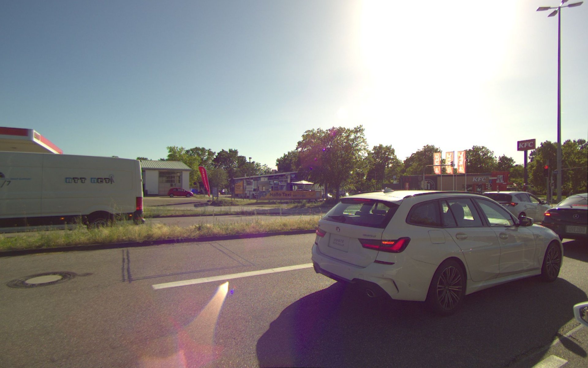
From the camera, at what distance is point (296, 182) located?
1787 inches

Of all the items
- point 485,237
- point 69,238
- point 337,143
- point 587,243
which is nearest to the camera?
point 485,237

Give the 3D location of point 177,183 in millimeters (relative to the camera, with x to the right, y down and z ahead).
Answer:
(-21426, -392, 54497)

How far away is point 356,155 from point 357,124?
3.25 meters

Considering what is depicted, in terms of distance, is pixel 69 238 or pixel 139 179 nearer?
pixel 69 238

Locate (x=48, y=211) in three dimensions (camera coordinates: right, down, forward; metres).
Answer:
(-7.31, 0.72, 8.89)

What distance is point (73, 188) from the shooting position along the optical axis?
924 cm

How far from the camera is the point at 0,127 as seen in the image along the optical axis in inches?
987

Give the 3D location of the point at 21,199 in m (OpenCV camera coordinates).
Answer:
(-7.83, 0.36, 8.60)

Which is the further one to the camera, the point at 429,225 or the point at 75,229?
the point at 75,229

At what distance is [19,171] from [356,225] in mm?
9949

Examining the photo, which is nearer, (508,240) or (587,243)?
(508,240)

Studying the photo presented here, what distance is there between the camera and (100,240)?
23.7ft

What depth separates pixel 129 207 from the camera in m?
9.93

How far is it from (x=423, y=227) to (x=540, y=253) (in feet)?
9.42

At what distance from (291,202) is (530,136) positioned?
78191 millimetres

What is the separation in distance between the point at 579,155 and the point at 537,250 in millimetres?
84291

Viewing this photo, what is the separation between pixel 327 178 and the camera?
30.4 m

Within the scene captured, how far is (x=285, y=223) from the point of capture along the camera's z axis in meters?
10.2

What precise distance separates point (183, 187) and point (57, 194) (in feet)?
156

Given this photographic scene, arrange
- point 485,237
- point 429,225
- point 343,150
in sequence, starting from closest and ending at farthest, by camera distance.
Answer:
point 429,225
point 485,237
point 343,150

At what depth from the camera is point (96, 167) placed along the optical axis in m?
9.62

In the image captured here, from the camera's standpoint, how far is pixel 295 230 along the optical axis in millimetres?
9861
